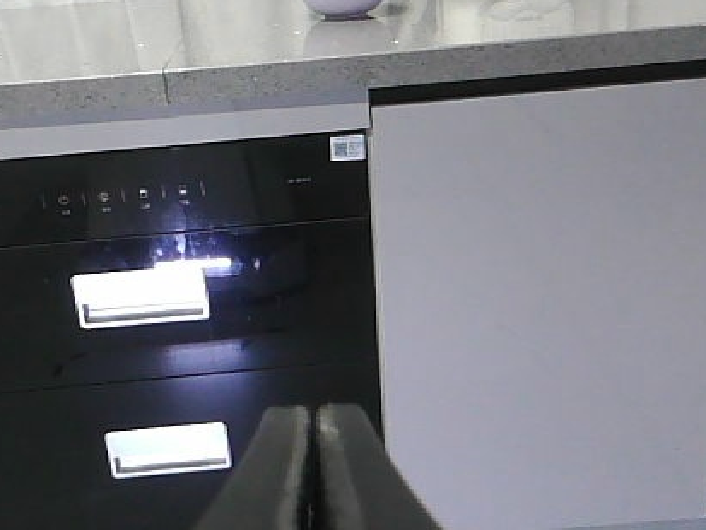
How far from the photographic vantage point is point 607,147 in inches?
40.65

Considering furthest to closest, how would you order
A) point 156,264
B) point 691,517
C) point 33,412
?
1. point 691,517
2. point 33,412
3. point 156,264

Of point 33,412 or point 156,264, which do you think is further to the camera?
point 33,412

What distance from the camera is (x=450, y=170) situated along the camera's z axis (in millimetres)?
1025

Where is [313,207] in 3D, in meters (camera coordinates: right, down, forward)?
(-0.048, -0.069, 1.038)

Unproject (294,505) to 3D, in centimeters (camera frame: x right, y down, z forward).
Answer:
(-0.6, 2.4, 8.7)

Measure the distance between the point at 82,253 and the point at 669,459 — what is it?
0.861 m

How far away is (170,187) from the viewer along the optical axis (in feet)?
3.307

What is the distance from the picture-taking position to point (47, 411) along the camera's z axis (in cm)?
112.5

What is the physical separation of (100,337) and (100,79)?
0.343m

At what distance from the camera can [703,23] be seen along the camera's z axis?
38.56 inches

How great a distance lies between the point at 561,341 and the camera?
3.772 feet

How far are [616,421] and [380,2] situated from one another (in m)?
0.677

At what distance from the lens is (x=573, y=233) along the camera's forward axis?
3.551 feet

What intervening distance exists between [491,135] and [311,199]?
0.223m

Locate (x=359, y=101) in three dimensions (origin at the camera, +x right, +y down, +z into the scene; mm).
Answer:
(8, -187, 982)

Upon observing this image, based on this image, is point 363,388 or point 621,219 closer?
point 621,219

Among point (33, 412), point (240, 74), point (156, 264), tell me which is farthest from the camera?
point (33, 412)

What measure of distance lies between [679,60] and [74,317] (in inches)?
30.93

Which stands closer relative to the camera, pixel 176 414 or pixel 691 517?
pixel 176 414

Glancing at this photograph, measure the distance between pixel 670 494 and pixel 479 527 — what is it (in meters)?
0.282

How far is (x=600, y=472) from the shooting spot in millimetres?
1260

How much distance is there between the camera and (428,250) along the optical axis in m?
1.077
